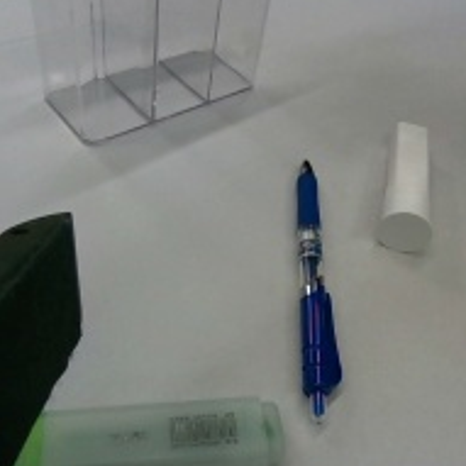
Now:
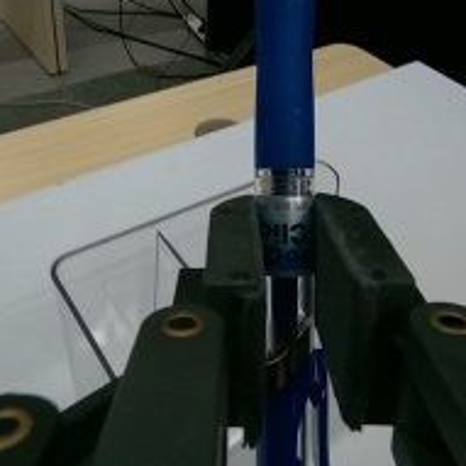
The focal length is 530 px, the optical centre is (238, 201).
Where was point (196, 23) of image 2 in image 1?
out of view
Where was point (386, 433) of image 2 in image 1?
[282, 117]
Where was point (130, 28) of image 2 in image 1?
out of view
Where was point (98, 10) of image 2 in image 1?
out of view
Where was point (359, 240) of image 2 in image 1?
on the gripper
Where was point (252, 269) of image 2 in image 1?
on the gripper
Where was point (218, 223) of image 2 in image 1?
on the gripper
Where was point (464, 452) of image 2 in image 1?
on the gripper
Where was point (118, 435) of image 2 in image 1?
on the gripper
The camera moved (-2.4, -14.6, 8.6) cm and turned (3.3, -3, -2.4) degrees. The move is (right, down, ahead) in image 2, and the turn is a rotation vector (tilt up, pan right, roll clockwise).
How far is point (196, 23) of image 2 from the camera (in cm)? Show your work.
Same point in image 1: out of view, so can't triangulate
Depth ≈ 202.1 cm
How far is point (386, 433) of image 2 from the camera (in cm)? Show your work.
Same point in image 1: (282, 117)
Lens distortion: small
Without the rotation = (282, 117) rotated by (-3.3, 3, 2.4) degrees = (313, 150)
Disparity in y = 150 - 433 = -283 px
Pixels from centre = 150 - 201 = -51 px
Depth = (focal length · move down - pixels from centre · move ahead) / disparity = (530 · (-14.6) - (-51) · 8.6) / (-283) = (-7738 - (-438.6)) / (-283) = -7299.4 / (-283) = 25.8 cm
